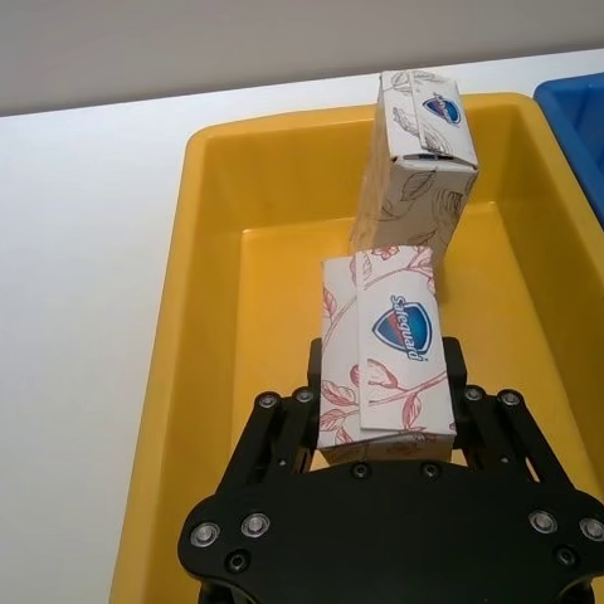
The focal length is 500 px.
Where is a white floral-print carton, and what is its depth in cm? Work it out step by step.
Location: (384, 409)
Opposite edges: (323, 355), (442, 352)
Size in pixels = √((442 - 323)² + (355 - 352)²) = 119 px
Actual size ≈ 3.5 cm
Depth = focal length · actual size / size in pixels = 500 · 3.5 / 119 = 14.7 cm
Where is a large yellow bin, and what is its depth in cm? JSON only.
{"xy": [544, 311], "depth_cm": 24.8}
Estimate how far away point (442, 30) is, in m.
0.381
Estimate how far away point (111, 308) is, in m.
0.282
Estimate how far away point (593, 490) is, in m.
0.206
